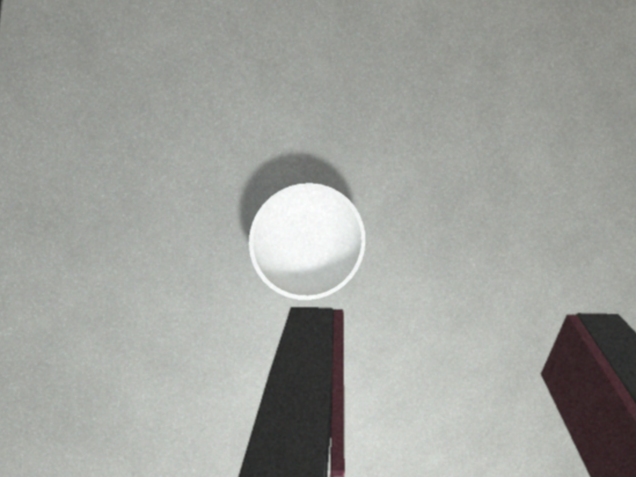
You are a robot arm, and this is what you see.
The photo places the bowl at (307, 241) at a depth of 393 millimetres.
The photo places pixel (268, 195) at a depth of 383 millimetres.
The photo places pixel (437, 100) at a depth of 401 millimetres.
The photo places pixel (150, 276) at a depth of 374 millimetres.
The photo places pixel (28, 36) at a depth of 331 millimetres.
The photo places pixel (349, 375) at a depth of 426 millimetres.
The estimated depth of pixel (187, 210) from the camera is 372 millimetres.
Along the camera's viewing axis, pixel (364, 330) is 422 millimetres out.
